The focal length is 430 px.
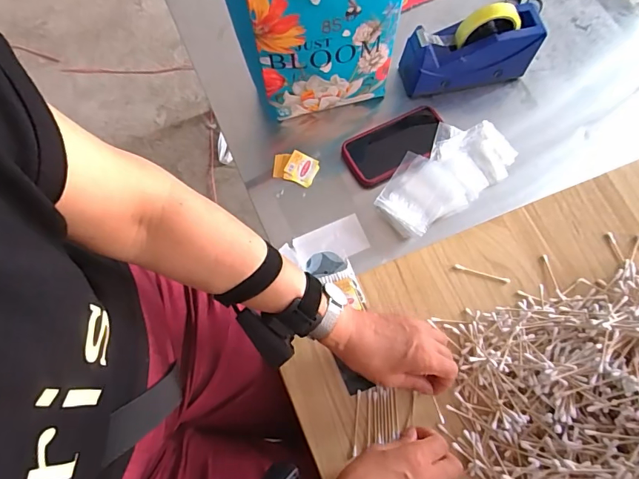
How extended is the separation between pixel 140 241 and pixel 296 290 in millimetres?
147

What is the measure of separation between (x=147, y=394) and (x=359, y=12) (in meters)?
0.497

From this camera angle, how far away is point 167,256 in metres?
0.379

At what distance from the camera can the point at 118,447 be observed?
33.9cm

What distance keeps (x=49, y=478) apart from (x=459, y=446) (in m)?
0.402

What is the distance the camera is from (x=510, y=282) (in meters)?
0.561

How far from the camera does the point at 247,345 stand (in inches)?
20.11

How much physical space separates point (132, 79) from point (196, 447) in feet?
3.905

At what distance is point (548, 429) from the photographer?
47.2cm

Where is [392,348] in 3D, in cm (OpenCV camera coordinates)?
(7.4, 11.1, 43.4)

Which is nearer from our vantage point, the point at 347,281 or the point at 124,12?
the point at 347,281

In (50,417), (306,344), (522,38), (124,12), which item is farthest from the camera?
(124,12)

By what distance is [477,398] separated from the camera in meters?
0.496

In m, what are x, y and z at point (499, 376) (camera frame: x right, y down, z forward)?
(0.212, 0.161, 0.502)

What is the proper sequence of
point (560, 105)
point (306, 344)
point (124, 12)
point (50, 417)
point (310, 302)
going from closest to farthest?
point (50, 417) < point (310, 302) < point (306, 344) < point (560, 105) < point (124, 12)

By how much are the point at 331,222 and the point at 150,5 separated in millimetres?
1213

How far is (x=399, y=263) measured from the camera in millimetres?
562

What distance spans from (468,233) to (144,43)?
125.4 centimetres

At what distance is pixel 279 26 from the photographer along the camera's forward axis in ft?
1.757

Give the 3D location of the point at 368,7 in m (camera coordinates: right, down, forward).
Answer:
(0.063, -0.294, 0.540)

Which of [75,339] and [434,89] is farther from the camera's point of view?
[434,89]

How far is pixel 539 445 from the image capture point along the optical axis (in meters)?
0.465

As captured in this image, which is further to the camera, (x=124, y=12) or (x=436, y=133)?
(x=124, y=12)
